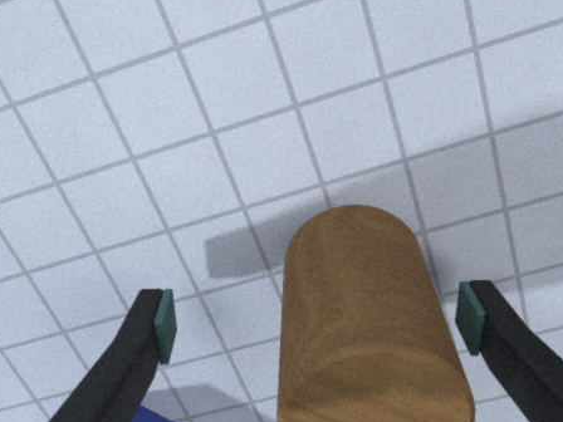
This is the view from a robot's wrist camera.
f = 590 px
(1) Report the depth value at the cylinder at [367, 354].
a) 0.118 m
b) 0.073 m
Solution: a
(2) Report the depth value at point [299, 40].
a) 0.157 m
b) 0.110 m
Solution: a
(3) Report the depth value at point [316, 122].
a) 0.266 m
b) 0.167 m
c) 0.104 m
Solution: b
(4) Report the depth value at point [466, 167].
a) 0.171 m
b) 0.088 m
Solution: a
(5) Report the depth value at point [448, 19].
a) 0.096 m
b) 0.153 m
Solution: b
